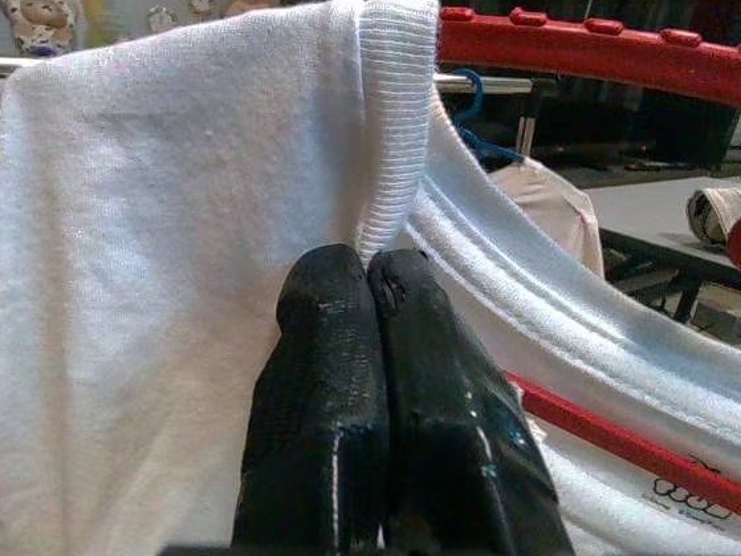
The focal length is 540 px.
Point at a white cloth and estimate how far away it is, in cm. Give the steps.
Pixel: (548, 198)
Edges: (514, 163), (601, 247)
Apparent span = √((601 − 514)² + (247 − 163)²) = 121 px
Real span ≈ 15.9 cm
Depth = focal length × real span / apparent span = 540 × 15.9 / 121 = 71.0 cm
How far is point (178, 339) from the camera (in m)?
0.12
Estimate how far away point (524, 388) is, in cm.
11.6
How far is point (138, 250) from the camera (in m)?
0.12
